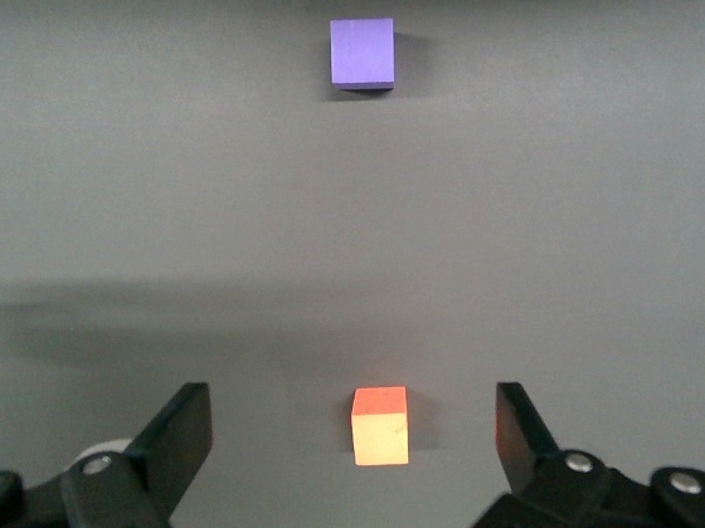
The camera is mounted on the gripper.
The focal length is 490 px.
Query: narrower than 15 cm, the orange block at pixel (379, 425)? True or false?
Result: True.
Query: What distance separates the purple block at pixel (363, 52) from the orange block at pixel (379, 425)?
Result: 40.1 cm.
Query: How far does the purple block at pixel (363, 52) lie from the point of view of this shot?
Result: 47.8 cm.
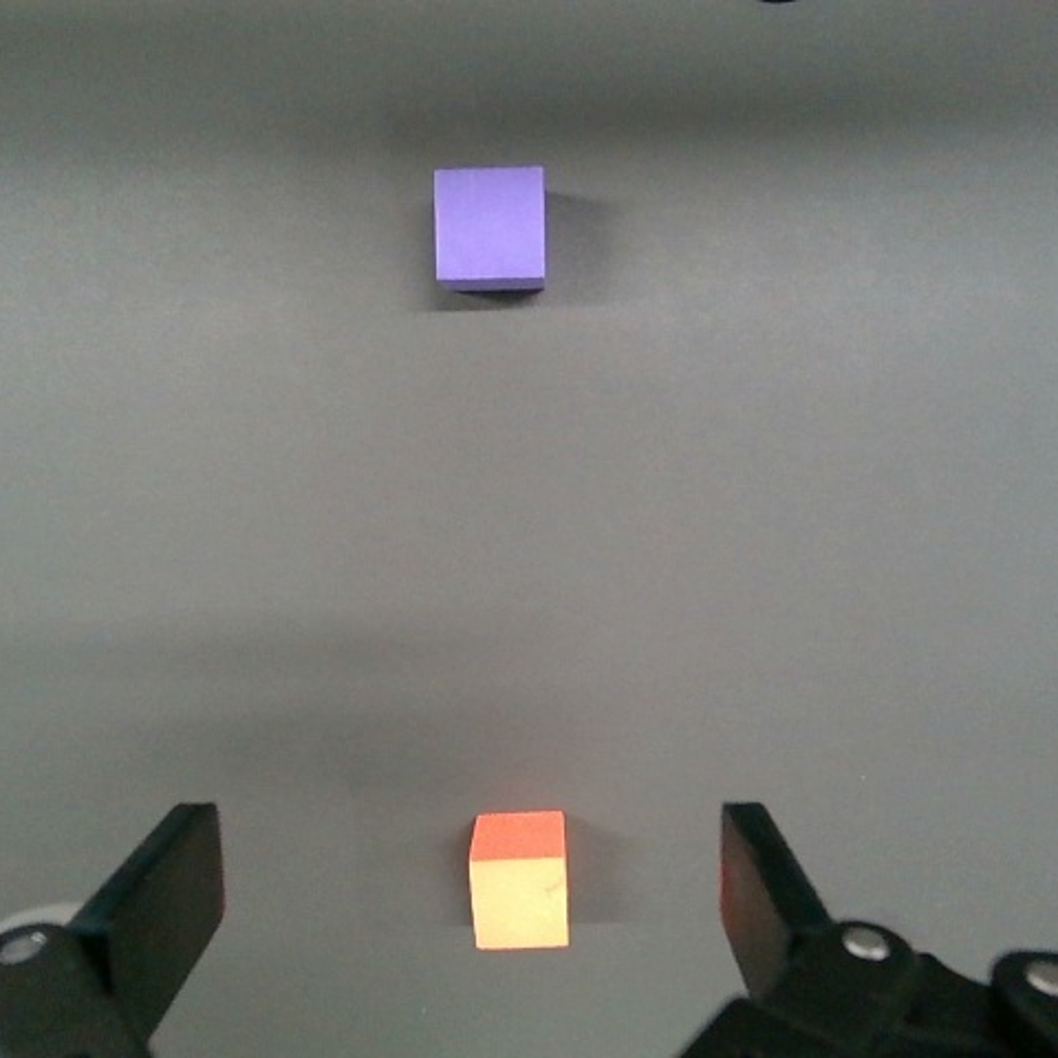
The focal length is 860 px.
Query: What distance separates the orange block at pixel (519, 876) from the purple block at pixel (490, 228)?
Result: 39.7 cm.
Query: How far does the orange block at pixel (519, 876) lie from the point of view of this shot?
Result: 54.4 cm.
